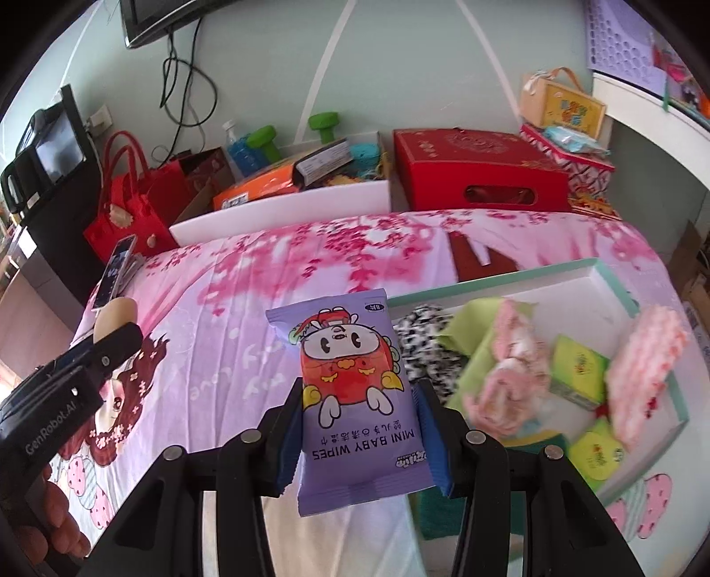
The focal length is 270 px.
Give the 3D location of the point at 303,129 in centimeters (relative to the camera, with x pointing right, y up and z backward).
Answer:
(-13.8, 45.0, -54.9)

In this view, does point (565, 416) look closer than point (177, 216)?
Yes

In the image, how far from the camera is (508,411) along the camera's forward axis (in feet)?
0.477

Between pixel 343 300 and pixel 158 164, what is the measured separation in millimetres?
832

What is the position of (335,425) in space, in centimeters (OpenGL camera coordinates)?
(-0.9, -4.3, -9.8)

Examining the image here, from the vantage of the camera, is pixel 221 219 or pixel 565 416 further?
pixel 221 219

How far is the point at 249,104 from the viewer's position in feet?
1.571

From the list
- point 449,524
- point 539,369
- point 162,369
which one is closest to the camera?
point 449,524

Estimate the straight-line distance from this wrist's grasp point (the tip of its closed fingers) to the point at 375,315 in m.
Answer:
0.036

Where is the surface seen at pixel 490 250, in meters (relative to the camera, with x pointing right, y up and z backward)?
(0.160, 0.077, -0.300)

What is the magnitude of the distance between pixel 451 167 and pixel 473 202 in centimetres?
7.2

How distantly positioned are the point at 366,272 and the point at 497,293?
14.4cm

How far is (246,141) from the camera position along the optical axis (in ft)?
1.658

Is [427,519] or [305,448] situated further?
[427,519]

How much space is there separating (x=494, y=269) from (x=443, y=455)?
0.867ft

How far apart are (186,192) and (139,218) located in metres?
0.119

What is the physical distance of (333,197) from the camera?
381 millimetres

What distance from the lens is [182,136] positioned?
50.5 cm

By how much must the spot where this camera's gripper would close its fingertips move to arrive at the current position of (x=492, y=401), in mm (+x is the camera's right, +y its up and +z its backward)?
(78, -16, -14)

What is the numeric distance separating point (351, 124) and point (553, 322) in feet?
1.963

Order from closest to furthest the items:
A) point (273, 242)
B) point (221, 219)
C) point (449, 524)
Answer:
point (449, 524)
point (273, 242)
point (221, 219)

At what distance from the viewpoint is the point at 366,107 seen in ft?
1.664

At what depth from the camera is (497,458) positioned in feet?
0.207

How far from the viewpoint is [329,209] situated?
394 millimetres

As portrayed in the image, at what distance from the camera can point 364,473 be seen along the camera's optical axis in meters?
0.089

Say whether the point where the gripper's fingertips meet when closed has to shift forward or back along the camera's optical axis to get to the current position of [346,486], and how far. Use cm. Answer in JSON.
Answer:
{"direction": "back", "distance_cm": 4.2}

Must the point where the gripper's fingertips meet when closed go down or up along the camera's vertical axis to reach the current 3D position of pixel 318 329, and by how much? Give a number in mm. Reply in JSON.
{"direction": "up", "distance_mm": 29}
